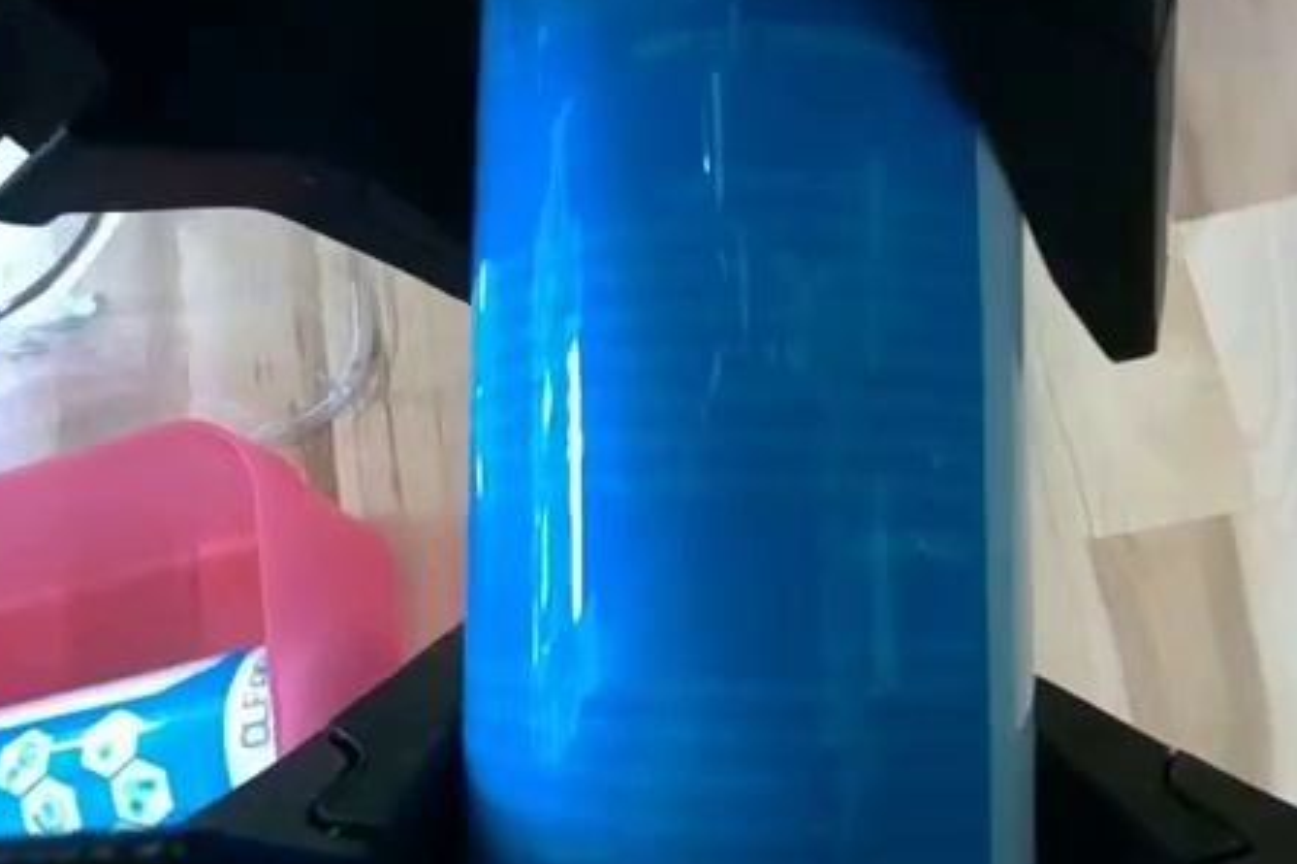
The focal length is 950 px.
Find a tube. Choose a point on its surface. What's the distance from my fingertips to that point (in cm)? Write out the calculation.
Where the fingertips would meet: at (748, 675), depth: about 11.0 cm
Tube: at (748, 589), depth: about 6.1 cm
Ahead = object depth - fingertip depth = 6.1 - 11.0 = -4.9 cm
Right of the fingertips: about -0.4 cm
Down from the fingertips: about -1.4 cm
Straight-line distance = sqrt(ahead^2 + right^2 + down^2) = sqrt((-4.9)^2 + (-0.4)^2 + (-1.4)^2) = 5.1 cm
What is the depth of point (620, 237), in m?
0.063
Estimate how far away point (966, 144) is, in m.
0.066
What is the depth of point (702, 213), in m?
0.062
